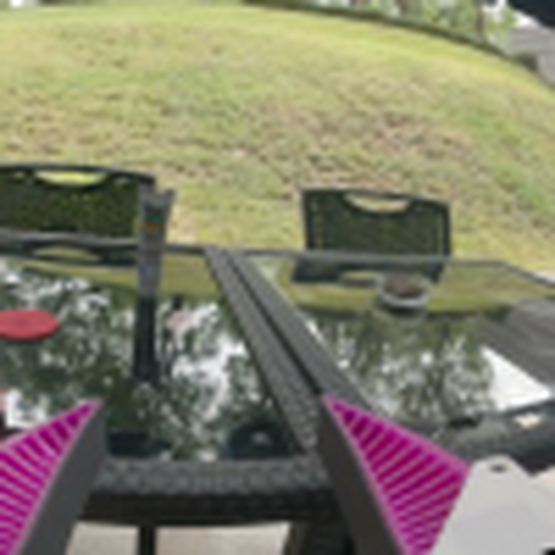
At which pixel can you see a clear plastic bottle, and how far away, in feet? I don't see the clear plastic bottle anywhere in the frame.
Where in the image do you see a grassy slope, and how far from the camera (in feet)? x=191, y=108, 12 ft
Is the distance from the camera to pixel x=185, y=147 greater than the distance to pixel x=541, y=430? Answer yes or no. Yes
